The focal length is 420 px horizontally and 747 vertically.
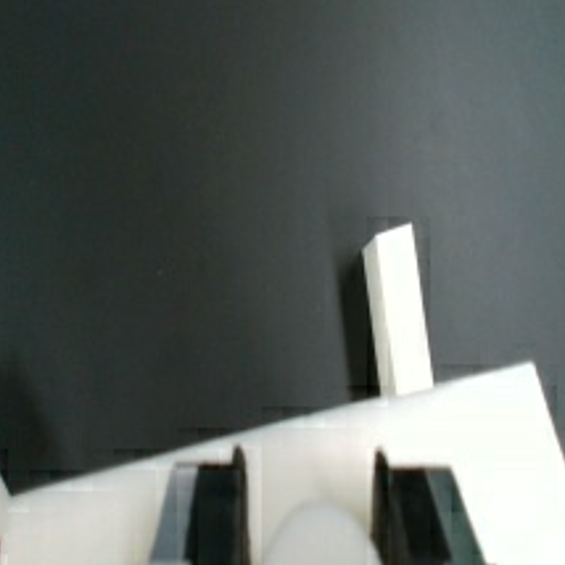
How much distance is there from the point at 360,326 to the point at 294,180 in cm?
6.5

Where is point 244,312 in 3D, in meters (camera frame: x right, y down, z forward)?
(-0.023, 0.010, 0.250)

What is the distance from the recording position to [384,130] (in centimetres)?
26.3

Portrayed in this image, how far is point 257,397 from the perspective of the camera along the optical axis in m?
0.247

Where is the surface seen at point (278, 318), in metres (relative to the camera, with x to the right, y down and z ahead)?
(-0.002, 0.012, 0.251)

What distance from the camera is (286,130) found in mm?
259

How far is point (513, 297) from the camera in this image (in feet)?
0.859

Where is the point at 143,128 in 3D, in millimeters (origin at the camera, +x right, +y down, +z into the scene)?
(-84, -53, 253)

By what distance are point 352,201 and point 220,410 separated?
0.353 feet

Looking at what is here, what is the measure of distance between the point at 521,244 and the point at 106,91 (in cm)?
26.3

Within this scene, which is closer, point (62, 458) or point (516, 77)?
point (62, 458)

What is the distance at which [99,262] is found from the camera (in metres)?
0.247

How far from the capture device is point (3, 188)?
24.6cm

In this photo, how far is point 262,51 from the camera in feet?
0.858

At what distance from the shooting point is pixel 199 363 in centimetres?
24.6

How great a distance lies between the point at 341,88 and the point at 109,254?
15.3 cm

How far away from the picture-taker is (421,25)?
27.0 centimetres

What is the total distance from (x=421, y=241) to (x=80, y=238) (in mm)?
206

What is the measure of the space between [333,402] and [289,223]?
0.067m
